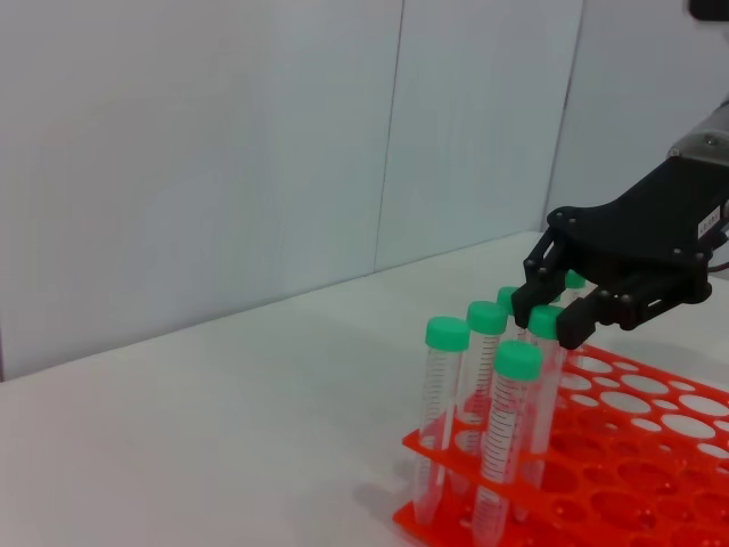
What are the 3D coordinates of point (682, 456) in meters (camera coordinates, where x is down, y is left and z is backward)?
(0.096, -0.173, -0.373)

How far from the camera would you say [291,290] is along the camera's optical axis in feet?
2.208

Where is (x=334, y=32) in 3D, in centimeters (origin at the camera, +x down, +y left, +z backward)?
(-21.3, 2.0, -61.1)

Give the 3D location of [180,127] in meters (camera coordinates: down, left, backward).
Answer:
(-0.112, 0.132, -0.524)

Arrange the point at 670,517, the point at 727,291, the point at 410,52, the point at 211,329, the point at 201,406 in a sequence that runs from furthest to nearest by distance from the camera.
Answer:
the point at 727,291, the point at 410,52, the point at 211,329, the point at 201,406, the point at 670,517

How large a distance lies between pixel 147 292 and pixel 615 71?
0.706 meters

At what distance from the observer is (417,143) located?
75.4cm

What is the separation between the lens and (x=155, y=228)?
53.6cm

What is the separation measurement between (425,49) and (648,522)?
20.70 inches

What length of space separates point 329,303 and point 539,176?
46.4 centimetres

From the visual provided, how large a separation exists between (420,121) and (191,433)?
439 mm

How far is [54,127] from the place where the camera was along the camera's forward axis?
45.4 cm

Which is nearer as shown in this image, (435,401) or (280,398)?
(435,401)

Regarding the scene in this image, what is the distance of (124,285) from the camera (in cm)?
53.2

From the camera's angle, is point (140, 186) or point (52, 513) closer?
point (52, 513)

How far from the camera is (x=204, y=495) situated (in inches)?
15.24

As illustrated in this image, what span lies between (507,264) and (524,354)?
553mm

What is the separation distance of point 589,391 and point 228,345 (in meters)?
0.281

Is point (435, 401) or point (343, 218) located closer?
point (435, 401)

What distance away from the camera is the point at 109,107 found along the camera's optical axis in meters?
0.478

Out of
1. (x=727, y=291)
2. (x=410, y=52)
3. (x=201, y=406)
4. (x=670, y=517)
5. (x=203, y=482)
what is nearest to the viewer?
(x=670, y=517)

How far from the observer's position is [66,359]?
515 millimetres

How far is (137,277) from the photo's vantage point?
538 millimetres
